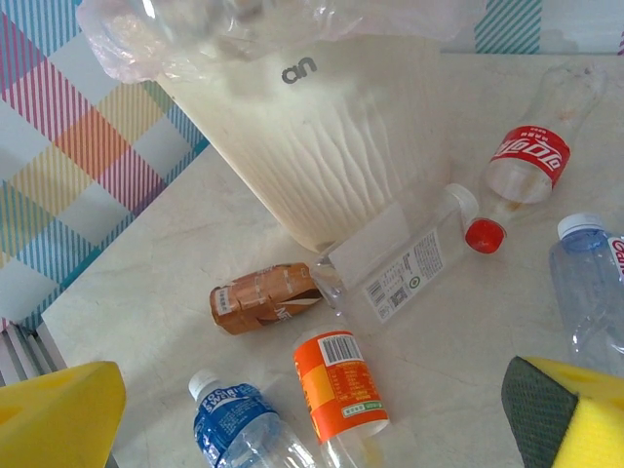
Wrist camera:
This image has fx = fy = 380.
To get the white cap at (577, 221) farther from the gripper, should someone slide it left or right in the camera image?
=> right
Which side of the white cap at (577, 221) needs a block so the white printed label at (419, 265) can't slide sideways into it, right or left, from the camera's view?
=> left
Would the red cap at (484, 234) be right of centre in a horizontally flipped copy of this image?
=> no
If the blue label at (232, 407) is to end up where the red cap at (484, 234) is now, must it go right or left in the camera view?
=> right
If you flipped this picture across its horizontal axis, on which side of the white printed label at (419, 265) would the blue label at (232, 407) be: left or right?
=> left
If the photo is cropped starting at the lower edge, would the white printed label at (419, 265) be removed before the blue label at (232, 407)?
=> no
